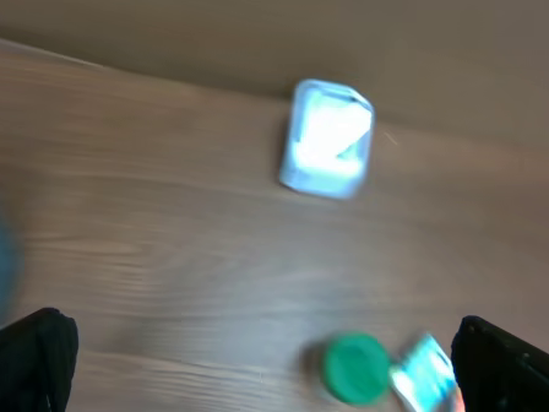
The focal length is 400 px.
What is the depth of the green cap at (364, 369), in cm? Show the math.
Actual span ≈ 6.7 cm
Edge pixels: (321, 369), (389, 369)
Span in the image = 389 − 321 = 68 px
Depth = focal length × actual span ÷ span in the image = 400 × 6.7 ÷ 68 = 39.4 cm
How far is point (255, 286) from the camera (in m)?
0.483
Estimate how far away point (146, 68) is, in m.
0.592
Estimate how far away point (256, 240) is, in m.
0.507
